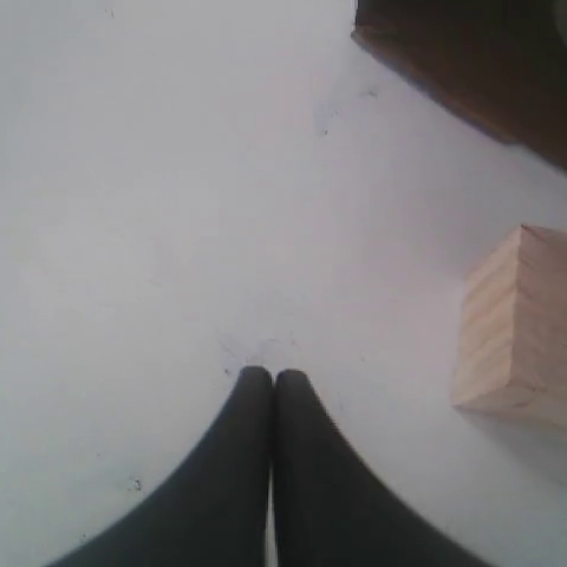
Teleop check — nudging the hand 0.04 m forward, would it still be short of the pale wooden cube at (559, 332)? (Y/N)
Y.
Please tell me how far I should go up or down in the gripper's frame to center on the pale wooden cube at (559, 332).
Down: 0.022 m.
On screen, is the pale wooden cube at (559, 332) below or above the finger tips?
Above.
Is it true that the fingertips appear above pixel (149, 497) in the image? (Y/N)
Y.
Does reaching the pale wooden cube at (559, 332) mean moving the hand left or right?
right
